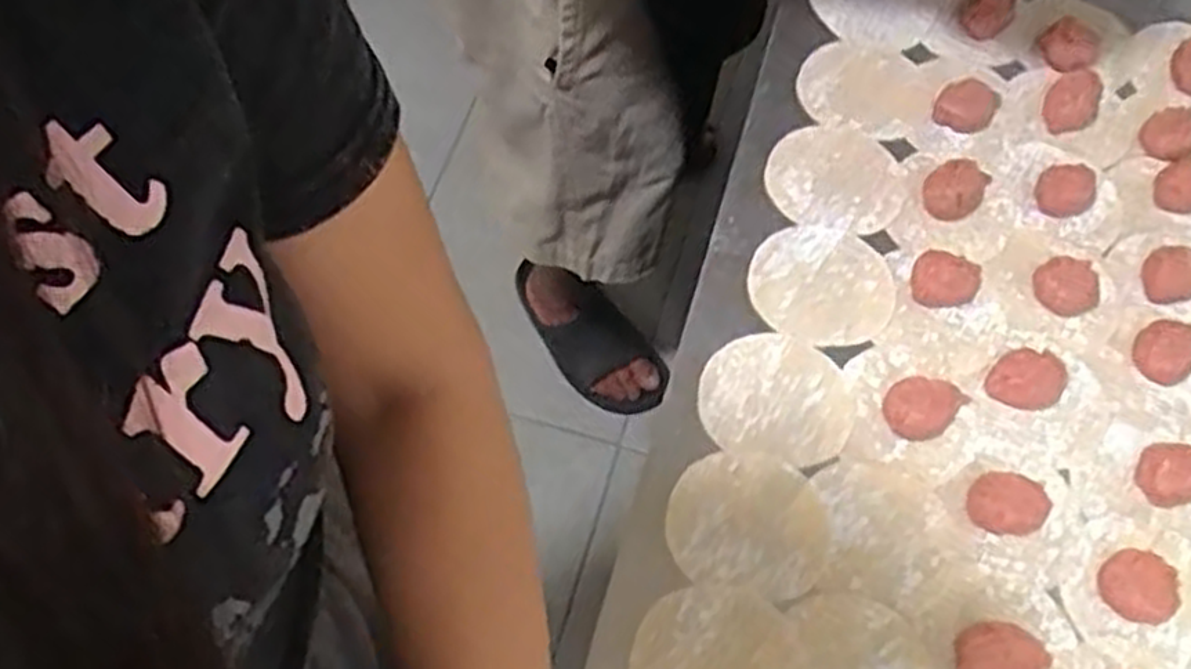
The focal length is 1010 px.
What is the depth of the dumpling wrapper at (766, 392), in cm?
56.6
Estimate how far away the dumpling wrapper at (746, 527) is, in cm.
53.2
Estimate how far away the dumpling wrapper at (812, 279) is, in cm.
60.8
